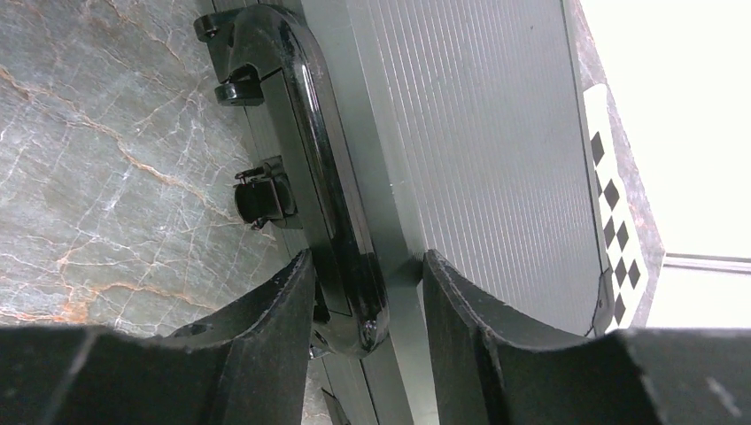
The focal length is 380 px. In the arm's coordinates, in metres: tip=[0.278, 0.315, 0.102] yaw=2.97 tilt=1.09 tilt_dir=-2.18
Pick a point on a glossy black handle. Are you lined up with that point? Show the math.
Glossy black handle: at (323, 168)
Going straight down, the gripper lands at: (369, 256)
Gap right in the picture ≈ -0.028 m
Gap up in the picture ≈ 0.031 m
Picture right, in the arm's axes = (cos(yaw), sin(yaw)) = (cos(2.97), sin(2.97)) = (-0.985, 0.171)
Picture up, in the arm's axes = (-sin(yaw), cos(yaw)) = (-0.171, -0.985)
Move = gap right · picture right + gap up · picture up = -0.028 · (-0.985, 0.171) + 0.031 · (-0.171, -0.985) = (0.022, -0.035) m
Target = tip + move = (0.278, 0.315) + (0.022, -0.035) = (0.300, 0.280) m
Length of the move = √(0.022² + (-0.035)²) = 0.041 m
Lined up (within 0.02 m)? 0.041 ≥ 0.02, so no
